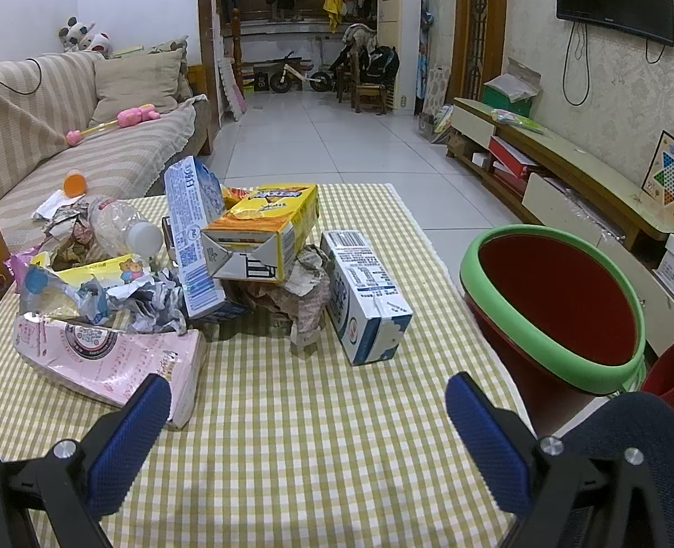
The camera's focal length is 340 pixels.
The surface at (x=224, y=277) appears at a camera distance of 0.2 m.
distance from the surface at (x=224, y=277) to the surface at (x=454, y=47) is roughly 2.9 m
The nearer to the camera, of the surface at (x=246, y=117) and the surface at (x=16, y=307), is the surface at (x=16, y=307).
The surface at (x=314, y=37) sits 3.9 m from the camera.
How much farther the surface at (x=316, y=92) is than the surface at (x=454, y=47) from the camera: 1.8 m.
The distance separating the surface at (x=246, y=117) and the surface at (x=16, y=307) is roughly 3.0 m.
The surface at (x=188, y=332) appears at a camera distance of 0.2 m.
